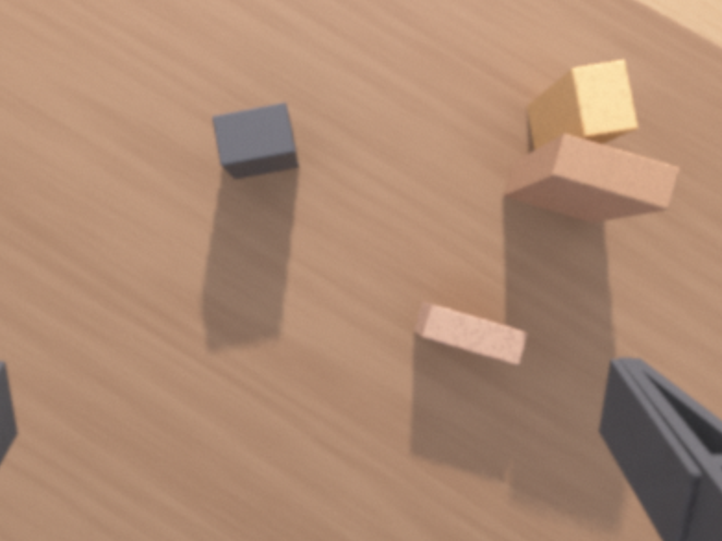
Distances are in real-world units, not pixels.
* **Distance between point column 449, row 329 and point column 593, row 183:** 0.11 m
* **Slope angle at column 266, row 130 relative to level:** 0°
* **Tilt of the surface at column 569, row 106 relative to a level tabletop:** 89°
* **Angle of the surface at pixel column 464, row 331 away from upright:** 90°
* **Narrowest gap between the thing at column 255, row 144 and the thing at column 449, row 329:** 0.11 m
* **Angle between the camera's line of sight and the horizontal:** 87°
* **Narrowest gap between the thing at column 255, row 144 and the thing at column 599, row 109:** 0.14 m
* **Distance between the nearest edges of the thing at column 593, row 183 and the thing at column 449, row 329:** 0.07 m
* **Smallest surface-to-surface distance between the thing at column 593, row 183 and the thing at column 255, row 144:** 0.12 m
